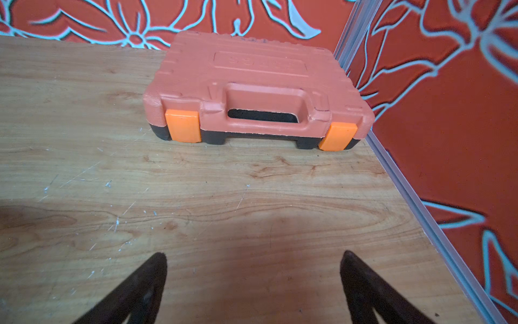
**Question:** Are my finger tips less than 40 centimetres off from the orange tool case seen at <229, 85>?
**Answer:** yep

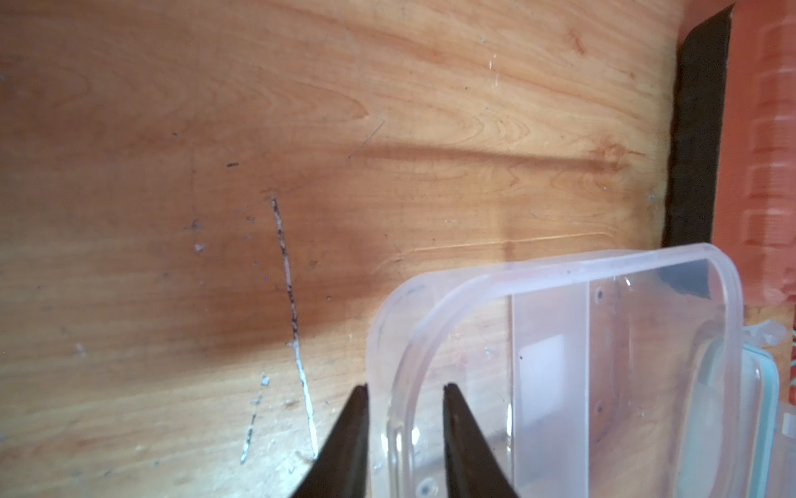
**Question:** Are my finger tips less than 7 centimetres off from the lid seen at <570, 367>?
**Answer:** nope

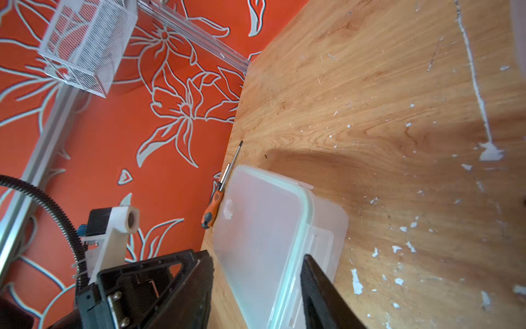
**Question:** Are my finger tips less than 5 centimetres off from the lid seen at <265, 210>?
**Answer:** nope

